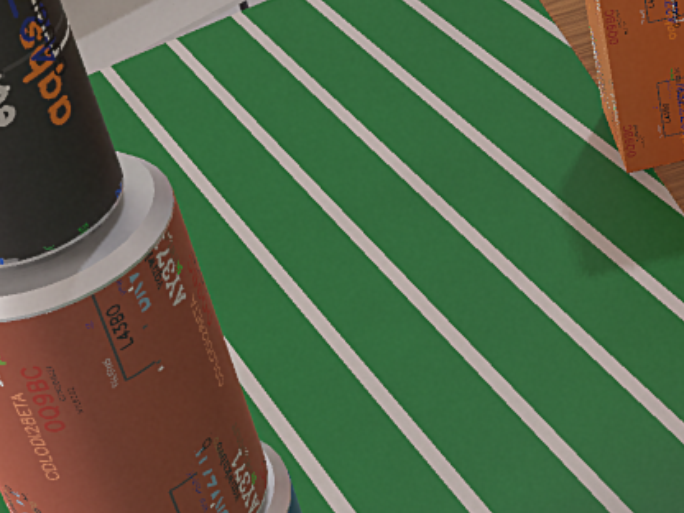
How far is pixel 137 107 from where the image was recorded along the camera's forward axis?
0.959 metres

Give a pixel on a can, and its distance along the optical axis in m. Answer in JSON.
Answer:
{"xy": [102, 397], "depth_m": 0.459}

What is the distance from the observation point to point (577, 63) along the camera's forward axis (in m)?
0.893

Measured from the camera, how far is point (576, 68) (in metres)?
0.890

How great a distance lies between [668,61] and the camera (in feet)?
2.524

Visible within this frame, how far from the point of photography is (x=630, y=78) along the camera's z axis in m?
0.773

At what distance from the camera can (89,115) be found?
44.4cm

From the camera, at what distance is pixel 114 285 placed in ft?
1.462

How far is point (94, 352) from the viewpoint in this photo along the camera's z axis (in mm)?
451
